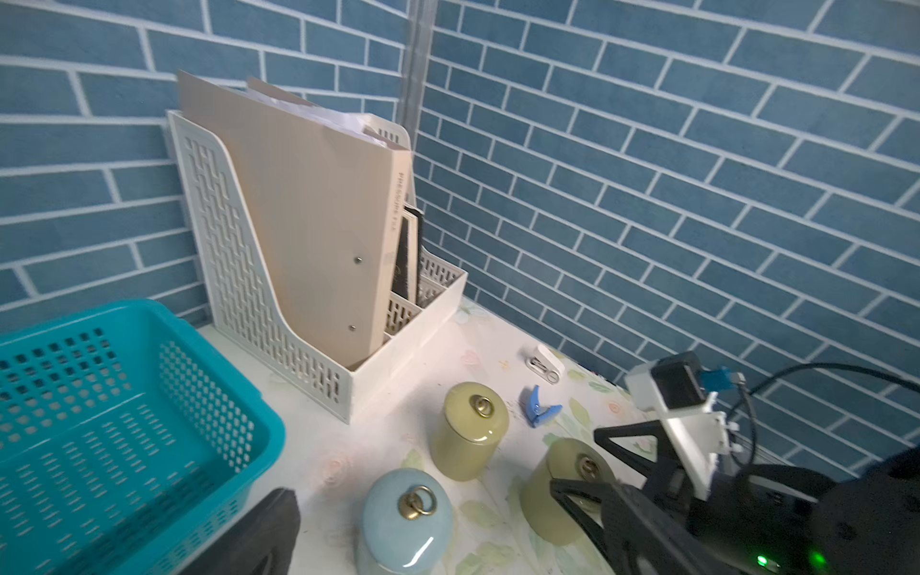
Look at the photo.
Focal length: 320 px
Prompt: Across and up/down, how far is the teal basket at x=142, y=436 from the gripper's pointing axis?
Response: Left by 337 millimetres, down by 187 millimetres

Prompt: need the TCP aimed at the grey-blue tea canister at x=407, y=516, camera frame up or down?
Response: Down

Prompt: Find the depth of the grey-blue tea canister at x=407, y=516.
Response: 269 millimetres

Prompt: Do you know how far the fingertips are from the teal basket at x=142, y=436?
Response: 432 millimetres

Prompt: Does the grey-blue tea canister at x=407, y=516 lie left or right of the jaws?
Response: Left

